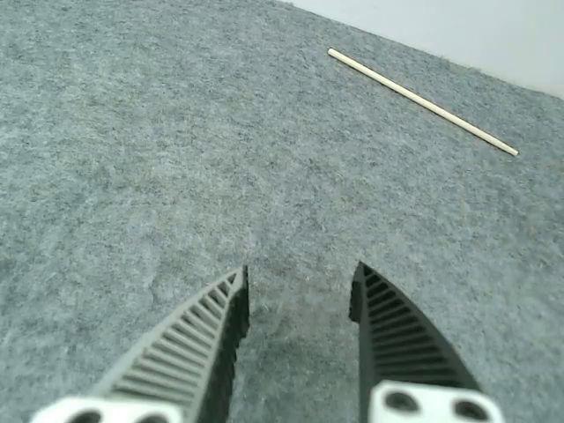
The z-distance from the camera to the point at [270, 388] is 7.2in.
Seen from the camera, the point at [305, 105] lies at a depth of 12.4in.
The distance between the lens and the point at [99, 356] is 6.7in.
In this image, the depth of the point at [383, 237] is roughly 10.1in.
